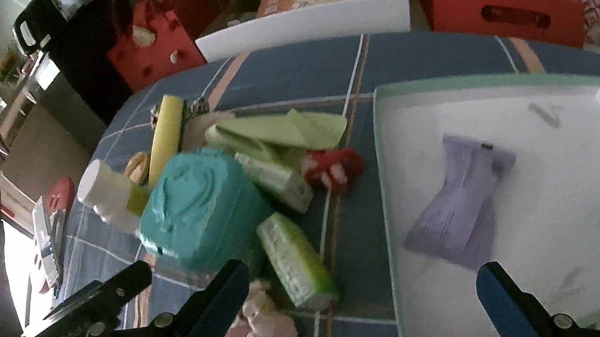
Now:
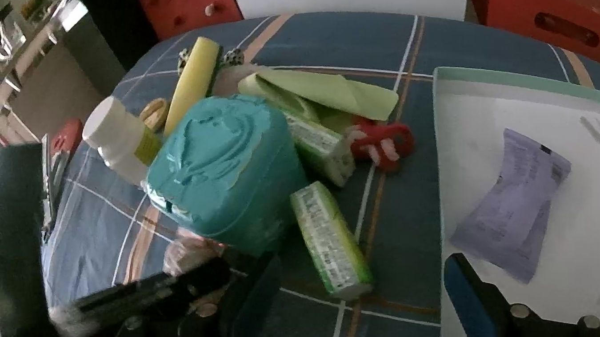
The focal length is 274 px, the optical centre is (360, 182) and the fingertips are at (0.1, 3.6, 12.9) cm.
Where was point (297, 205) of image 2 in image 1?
[261, 235]
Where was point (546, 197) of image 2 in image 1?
[486, 193]
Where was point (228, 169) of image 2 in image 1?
[200, 215]
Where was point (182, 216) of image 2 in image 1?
[172, 257]
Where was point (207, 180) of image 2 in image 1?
[186, 225]
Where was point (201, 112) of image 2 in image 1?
[173, 169]
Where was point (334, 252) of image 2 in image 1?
[295, 271]
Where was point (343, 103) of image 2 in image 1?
[292, 140]
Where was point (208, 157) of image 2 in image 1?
[184, 206]
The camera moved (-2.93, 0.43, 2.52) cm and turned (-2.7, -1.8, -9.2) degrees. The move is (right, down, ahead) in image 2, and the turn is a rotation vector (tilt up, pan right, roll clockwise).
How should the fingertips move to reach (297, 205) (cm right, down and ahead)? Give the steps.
Match in image 1: (261, 235)
Lens distortion: too large to triangulate
Depth by eye ≈ 15.0 cm
Right of the camera = (x - centre x) * depth / focal length = (297 - 360) * 15.0 / 274 = -3.4 cm
Down from the camera = (y - centre y) * depth / focal length = (205 - 182) * 15.0 / 274 = 1.3 cm
From the fingertips = (right, down, depth) - fingertips = (-3.4, 1.3, 15.0) - (0.1, 3.6, 12.9) = (-3.5, -2.3, 2.1) cm
Between the fingers? no
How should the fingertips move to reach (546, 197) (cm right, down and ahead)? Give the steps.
Match in image 1: (486, 193)
Lens distortion: too large to triangulate
Depth by eye ≈ 14.8 cm
Right of the camera ≈ 12.2 cm
Down from the camera ≈ 1.0 cm
From the fingertips = (right, down, depth) - fingertips = (12.2, 1.0, 14.8) - (0.1, 3.6, 12.9) = (12.1, -2.6, 1.9) cm
Between the fingers? no
